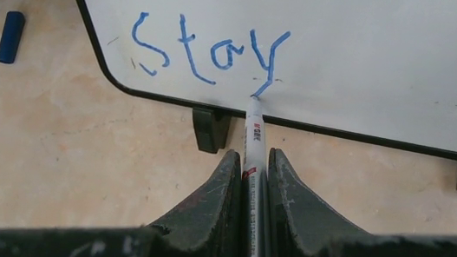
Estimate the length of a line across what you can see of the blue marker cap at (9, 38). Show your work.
Actual size ≈ 4.3 cm
Edges: (4, 62), (17, 11)
Size in pixels = sqrt((17 - 4)^2 + (62 - 11)^2) = 53 px
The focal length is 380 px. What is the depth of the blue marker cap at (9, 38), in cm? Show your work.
Distance = focal length * actual size / size in pixels = 380 * 4.3 / 53 = 30.8 cm
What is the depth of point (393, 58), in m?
0.184
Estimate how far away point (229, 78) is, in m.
0.223
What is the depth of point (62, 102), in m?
0.279
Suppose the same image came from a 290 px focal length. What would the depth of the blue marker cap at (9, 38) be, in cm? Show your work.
Distance = focal length * actual size / size in pixels = 290 * 4.3 / 53 = 23.5 cm
